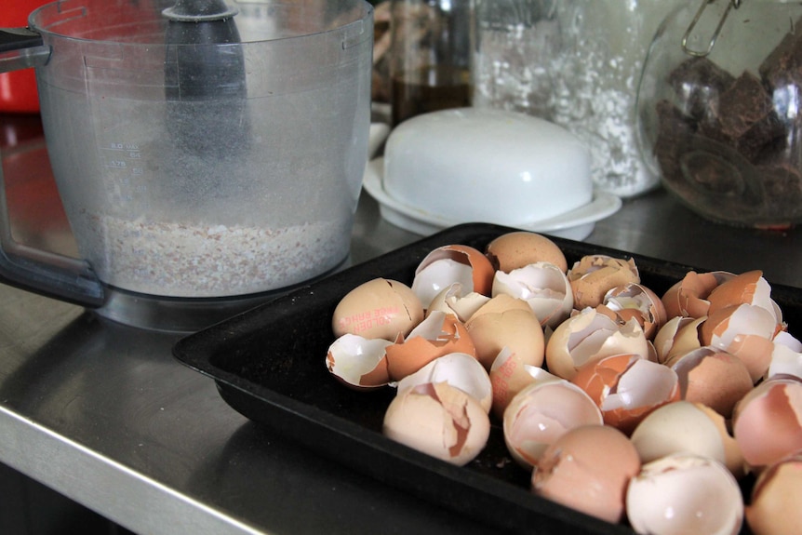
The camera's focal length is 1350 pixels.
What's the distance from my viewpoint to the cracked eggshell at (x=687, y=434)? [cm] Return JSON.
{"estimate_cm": 56.3}
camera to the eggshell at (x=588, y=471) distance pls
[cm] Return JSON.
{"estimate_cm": 54.3}
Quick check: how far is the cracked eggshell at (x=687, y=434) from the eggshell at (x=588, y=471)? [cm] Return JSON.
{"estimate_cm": 5.0}
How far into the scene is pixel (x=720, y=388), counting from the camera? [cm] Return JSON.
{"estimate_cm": 60.5}
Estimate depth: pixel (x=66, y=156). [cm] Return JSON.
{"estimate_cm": 72.8}
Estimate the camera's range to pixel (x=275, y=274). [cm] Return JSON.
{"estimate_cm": 75.5}
